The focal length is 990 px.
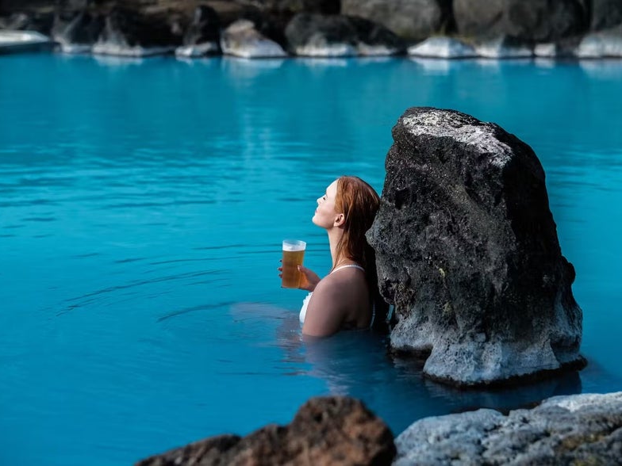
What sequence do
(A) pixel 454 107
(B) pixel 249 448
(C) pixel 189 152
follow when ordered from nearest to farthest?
(B) pixel 249 448
(C) pixel 189 152
(A) pixel 454 107

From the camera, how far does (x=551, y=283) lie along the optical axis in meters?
4.27

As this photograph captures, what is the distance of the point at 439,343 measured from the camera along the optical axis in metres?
4.48

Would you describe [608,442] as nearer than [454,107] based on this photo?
Yes

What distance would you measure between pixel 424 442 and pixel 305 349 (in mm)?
1685

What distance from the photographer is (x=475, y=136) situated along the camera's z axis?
4277mm

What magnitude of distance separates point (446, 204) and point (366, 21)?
2159 centimetres

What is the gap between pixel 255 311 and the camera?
5.68 meters

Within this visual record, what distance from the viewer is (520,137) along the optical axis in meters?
12.5

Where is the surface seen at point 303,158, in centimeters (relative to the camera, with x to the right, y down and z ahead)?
(-8, -84, 1111)

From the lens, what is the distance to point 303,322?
509 cm

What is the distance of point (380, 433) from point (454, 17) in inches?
967

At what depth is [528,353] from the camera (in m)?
4.36

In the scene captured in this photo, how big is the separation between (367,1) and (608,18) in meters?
6.40

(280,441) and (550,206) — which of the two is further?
(550,206)

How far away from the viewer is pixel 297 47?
24818mm

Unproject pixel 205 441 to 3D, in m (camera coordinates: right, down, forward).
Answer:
(-0.31, 0.62, 2.95)

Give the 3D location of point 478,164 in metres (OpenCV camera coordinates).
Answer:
(0.71, -0.29, 4.20)

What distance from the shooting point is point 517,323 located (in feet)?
14.0

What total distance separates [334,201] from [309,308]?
544mm

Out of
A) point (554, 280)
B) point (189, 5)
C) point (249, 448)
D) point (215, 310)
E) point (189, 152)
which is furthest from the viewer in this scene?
point (189, 5)

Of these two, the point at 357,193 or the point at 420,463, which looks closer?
the point at 420,463

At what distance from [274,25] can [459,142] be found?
21.7 metres
